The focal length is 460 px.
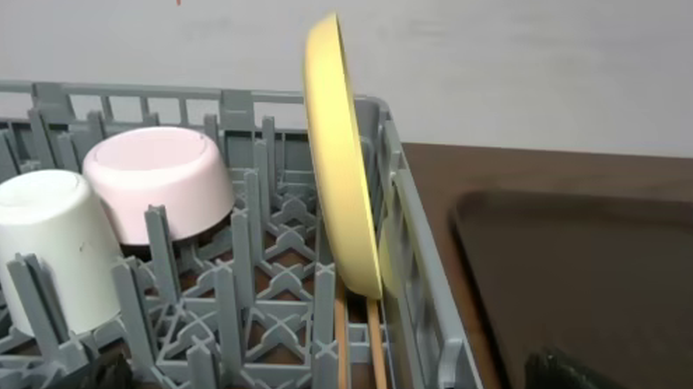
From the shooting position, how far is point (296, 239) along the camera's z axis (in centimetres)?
42.8

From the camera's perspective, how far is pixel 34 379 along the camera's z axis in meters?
0.277

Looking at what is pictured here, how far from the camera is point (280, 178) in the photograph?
0.514 metres

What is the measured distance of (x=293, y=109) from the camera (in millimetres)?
509

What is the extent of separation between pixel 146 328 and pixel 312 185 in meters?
0.268

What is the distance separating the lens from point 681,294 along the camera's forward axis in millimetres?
389

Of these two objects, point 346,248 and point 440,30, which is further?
point 440,30

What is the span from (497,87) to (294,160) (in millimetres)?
280

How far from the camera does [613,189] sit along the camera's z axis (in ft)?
1.829

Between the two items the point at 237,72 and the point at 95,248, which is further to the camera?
the point at 237,72

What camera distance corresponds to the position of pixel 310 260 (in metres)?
0.420

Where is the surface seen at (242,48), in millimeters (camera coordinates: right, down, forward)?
(-129, -181, 565)

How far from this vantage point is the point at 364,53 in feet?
1.873

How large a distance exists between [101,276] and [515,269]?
334 millimetres

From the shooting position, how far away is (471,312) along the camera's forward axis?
1.154ft

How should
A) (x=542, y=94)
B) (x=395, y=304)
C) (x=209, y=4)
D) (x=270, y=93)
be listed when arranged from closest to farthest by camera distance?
(x=395, y=304) < (x=270, y=93) < (x=209, y=4) < (x=542, y=94)

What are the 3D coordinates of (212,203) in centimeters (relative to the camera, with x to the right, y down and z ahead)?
(-11.3, 0.8, 37.5)

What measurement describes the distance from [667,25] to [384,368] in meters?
0.537

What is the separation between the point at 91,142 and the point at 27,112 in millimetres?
81

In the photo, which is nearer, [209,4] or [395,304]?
[395,304]

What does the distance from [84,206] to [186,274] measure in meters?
0.123

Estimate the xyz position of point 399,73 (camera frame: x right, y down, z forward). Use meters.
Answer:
(0.066, -0.152, 0.583)

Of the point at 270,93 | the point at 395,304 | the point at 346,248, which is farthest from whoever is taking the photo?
the point at 270,93
